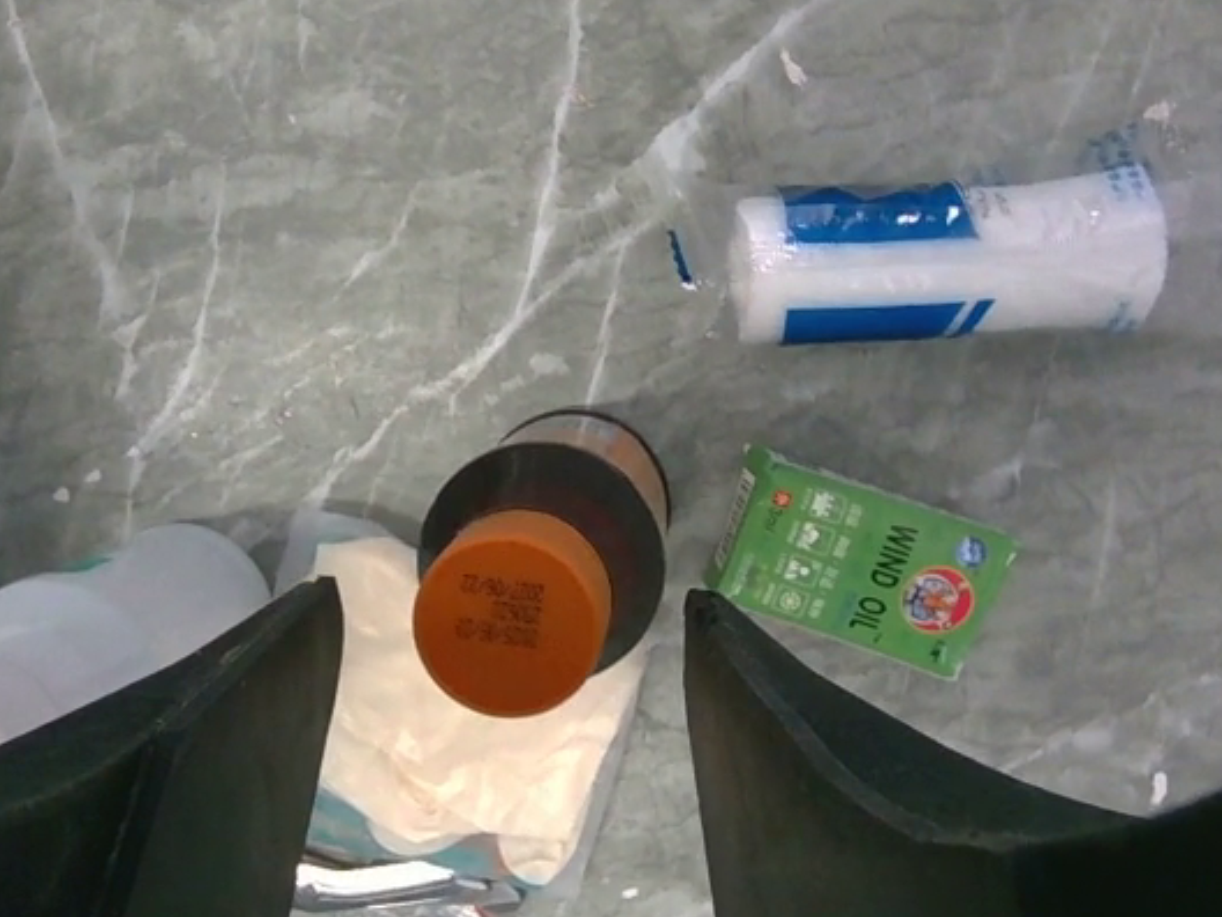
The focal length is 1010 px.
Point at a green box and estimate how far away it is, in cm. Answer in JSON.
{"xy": [848, 561], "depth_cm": 21.6}
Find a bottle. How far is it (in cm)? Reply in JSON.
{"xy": [86, 626], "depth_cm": 18.9}
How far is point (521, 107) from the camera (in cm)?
22.9
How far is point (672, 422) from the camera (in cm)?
23.6
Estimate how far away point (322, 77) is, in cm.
23.4
